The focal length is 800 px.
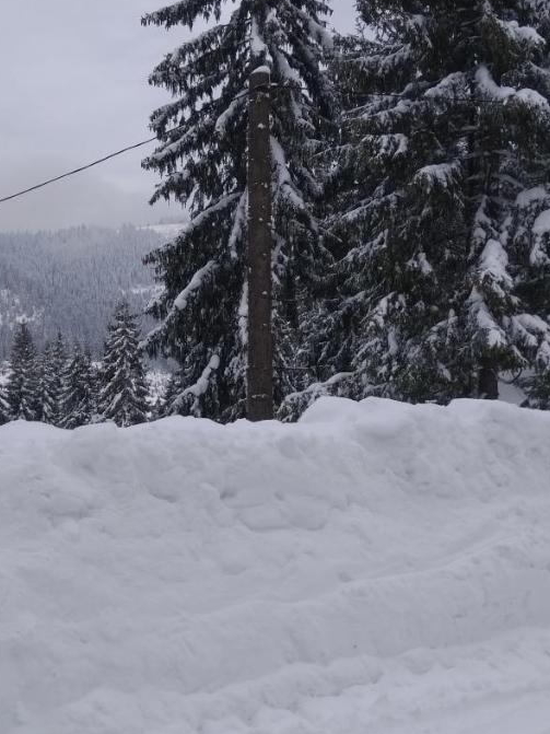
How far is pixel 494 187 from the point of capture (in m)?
13.0

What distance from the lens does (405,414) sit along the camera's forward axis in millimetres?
7106

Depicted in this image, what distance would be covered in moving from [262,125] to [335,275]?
3769 millimetres

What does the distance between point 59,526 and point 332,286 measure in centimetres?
1101

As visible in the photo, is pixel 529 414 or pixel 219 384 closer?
pixel 529 414

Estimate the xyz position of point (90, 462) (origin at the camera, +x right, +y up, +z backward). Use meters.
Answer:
(-1.30, -0.66, -5.66)

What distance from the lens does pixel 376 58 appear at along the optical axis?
1251 cm

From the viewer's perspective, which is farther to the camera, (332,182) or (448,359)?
(332,182)

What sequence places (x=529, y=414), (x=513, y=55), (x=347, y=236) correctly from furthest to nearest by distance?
(x=347, y=236), (x=513, y=55), (x=529, y=414)

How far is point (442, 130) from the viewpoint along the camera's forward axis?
1249cm

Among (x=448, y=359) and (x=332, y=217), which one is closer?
(x=448, y=359)

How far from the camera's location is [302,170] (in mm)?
15109

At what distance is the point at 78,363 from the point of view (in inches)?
2153

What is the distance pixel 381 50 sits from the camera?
13.5 meters

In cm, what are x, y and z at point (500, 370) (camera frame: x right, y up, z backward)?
(331, -3, -1177)

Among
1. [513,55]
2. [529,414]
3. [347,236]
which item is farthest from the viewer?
[347,236]

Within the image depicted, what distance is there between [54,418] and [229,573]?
49.9 meters

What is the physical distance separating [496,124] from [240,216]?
16.0ft

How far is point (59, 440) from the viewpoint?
581 centimetres

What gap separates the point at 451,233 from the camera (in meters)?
12.6

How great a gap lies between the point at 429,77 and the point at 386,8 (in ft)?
4.83

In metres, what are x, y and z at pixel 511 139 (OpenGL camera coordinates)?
(3.60, 3.48, -12.10)

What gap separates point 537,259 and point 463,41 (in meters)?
3.66
